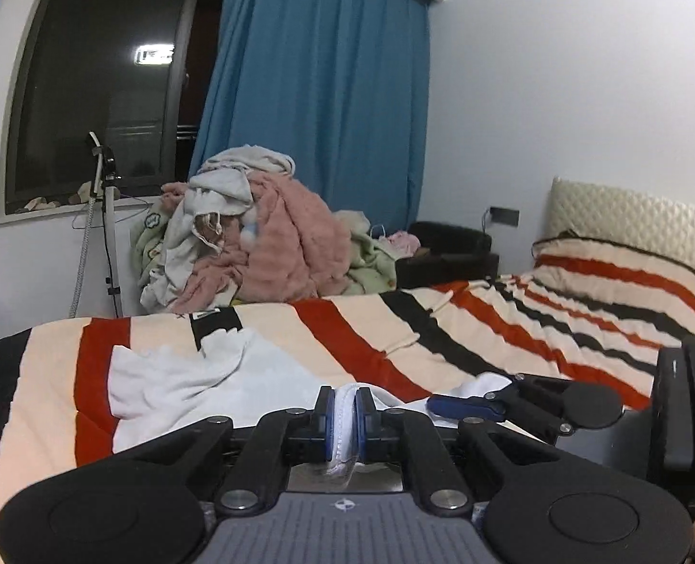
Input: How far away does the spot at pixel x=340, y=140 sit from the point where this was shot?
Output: ~6.3 ft
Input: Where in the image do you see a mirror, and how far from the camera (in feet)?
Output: No mirror in view, so I can't say.
